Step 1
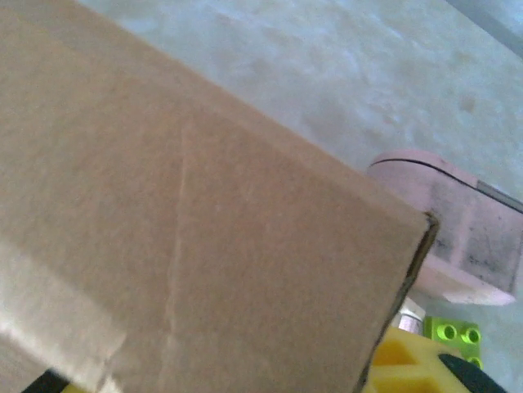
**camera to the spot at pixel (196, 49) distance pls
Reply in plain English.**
The spot at pixel (196, 49) sits about 235 millimetres away.

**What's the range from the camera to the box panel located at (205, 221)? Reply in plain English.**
It's roughly 48 millimetres from the lens.

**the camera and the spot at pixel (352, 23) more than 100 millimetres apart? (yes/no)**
yes

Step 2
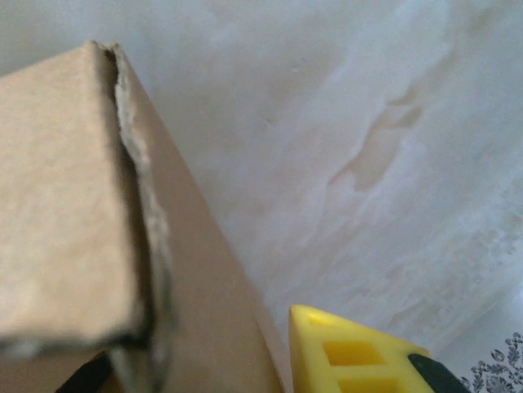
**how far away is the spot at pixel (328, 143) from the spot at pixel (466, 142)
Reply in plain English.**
My estimate is 85 millimetres.

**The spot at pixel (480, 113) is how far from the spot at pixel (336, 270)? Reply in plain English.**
It's about 99 millimetres.

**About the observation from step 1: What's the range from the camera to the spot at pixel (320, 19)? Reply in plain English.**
Looks like 261 millimetres.

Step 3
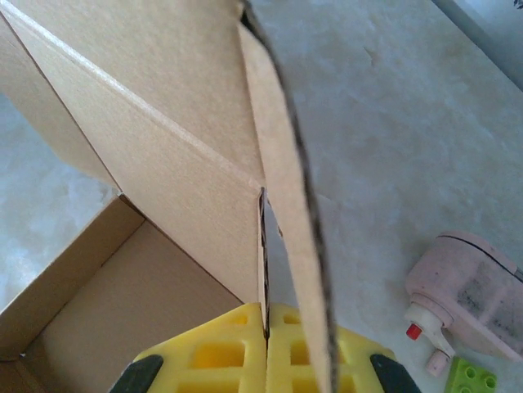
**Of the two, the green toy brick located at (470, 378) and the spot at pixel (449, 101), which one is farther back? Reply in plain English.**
I'd go with the spot at pixel (449, 101).

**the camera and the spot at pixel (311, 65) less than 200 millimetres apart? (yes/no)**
no

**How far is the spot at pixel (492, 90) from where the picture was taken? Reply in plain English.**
It's 350 millimetres away.

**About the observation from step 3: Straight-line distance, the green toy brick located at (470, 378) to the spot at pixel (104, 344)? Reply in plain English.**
About 296 millimetres, straight-line.

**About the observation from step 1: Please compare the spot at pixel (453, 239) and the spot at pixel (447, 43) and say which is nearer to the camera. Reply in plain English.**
The spot at pixel (453, 239) is the nearer one.

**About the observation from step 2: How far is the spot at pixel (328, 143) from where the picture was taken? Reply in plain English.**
Roughly 111 millimetres from the viewpoint.

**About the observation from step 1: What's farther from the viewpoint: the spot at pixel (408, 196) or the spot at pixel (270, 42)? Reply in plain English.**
The spot at pixel (270, 42) is further away.

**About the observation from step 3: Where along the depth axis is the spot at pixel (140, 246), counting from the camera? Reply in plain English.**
Looks like 286 millimetres.

